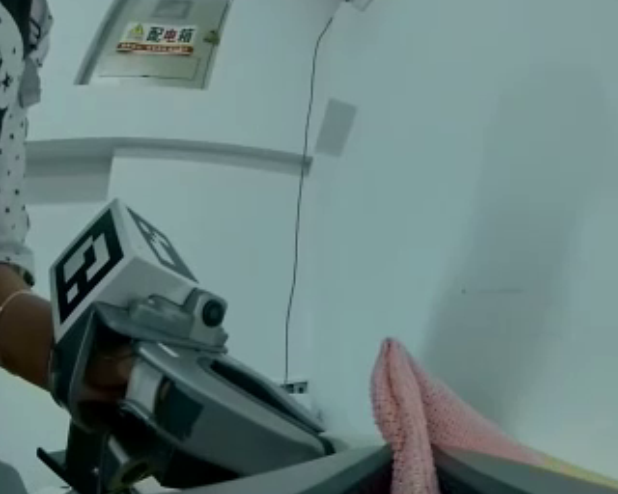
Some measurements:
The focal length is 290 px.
**I'd like to know how much farther the spot at pixel x=211, y=130 is than the spot at pixel x=271, y=458 from where the camera is. Tell me briefly.**
By about 914 mm.

**I'd like to know how much farther the spot at pixel x=207, y=164 is than the spot at pixel x=400, y=267 from where the camera is. Tell me briefly.**
By about 385 mm.

**quick check: the spot at pixel x=201, y=149 or the spot at pixel x=452, y=49 closer to cam? Tell me briefly.**
Looks like the spot at pixel x=452, y=49.

